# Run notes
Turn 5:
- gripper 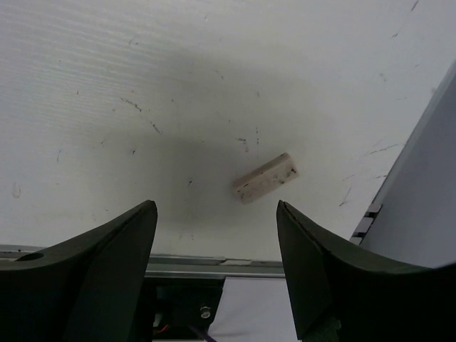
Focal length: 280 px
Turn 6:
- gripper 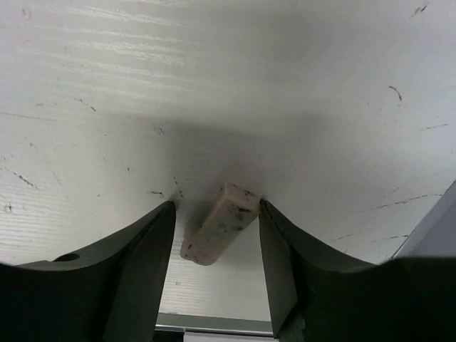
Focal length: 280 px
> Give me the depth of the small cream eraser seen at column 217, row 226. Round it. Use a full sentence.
The scene depth at the small cream eraser seen at column 217, row 226 is 14 cm.
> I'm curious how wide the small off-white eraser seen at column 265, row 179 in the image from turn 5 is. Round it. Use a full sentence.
For the small off-white eraser seen at column 265, row 179 in the image from turn 5, the width is 2 cm.
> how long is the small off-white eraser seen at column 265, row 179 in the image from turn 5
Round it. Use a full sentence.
The maximum extent of the small off-white eraser seen at column 265, row 179 in the image from turn 5 is roughly 5 cm.
